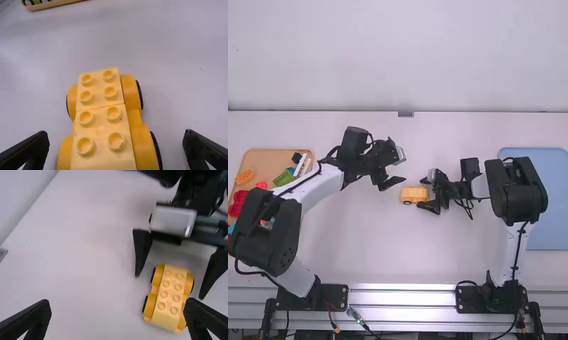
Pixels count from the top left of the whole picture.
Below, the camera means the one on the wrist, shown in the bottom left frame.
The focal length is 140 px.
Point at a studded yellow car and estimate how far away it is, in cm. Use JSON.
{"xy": [169, 297], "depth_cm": 18.4}
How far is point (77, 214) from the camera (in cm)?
33.6
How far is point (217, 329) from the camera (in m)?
0.07
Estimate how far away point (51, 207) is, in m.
0.36
